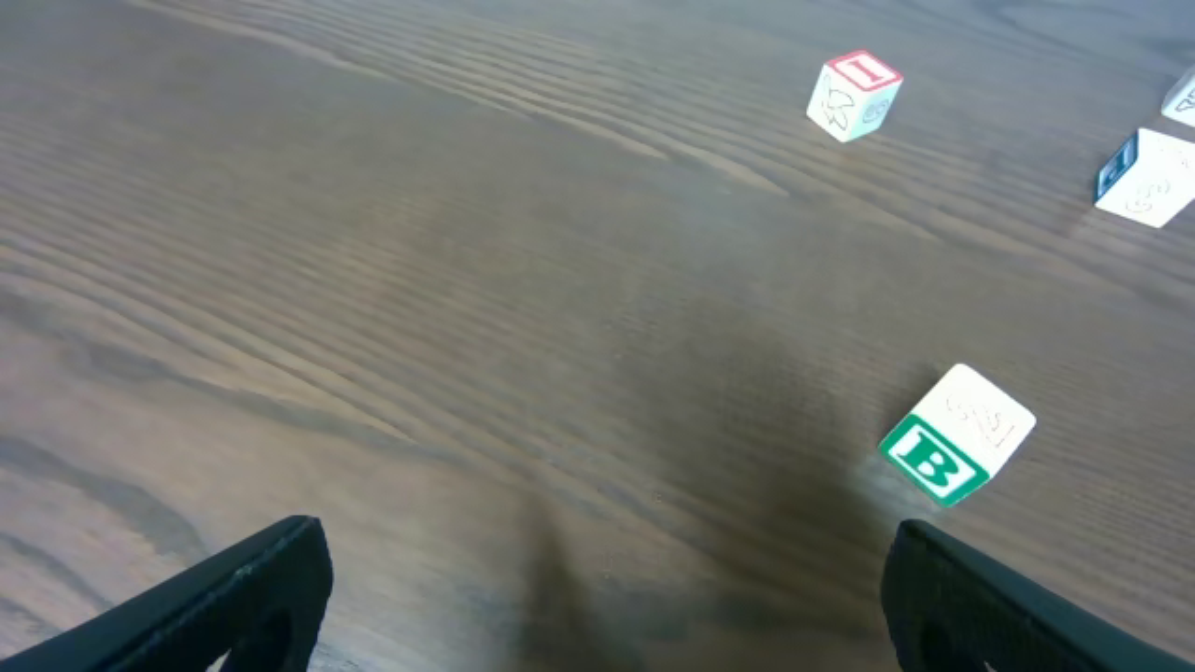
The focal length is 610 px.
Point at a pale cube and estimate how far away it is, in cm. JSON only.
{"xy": [856, 86], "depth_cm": 29.7}
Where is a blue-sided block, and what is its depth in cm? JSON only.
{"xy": [1123, 159], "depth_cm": 29.0}
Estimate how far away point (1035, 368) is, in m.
0.24
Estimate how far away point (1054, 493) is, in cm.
21.2
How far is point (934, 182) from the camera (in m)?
0.30
